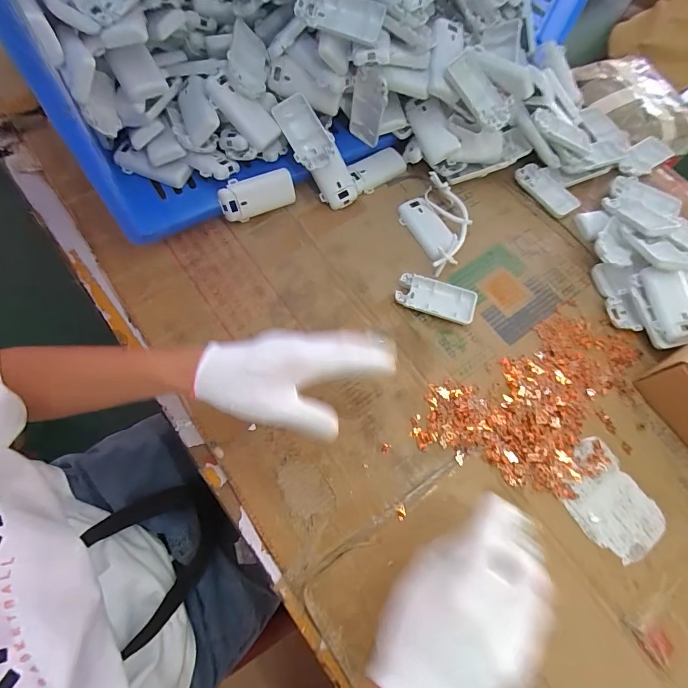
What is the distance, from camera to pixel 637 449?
0.441 metres

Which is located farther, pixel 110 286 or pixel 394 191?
pixel 394 191

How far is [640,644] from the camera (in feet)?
1.219

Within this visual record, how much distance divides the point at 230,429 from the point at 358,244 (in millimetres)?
279

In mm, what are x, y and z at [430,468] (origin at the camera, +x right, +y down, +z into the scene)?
(91, 131, 424)

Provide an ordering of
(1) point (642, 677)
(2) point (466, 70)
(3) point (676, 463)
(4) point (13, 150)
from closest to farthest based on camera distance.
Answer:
(1) point (642, 677)
(3) point (676, 463)
(2) point (466, 70)
(4) point (13, 150)

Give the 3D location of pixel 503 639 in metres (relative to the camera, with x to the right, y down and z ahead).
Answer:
(0.109, 0.203, 0.276)

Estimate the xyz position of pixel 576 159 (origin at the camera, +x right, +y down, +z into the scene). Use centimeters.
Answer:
(32.7, -25.9, 56.5)

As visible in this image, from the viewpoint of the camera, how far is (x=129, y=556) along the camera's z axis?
425mm

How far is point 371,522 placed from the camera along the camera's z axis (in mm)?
403

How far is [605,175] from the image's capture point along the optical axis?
59.0cm

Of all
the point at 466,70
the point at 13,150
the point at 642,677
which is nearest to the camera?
the point at 642,677

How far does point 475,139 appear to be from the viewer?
1.696 feet

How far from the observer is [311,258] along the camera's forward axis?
0.510m

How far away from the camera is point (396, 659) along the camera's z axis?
287 mm

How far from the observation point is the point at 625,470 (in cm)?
43.3

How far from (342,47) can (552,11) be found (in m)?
0.329

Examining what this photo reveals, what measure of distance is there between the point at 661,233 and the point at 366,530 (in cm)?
50.9

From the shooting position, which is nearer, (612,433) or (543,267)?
(612,433)

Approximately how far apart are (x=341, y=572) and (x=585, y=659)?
232 millimetres

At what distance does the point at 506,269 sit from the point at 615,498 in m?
0.284

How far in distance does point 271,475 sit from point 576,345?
38.2cm
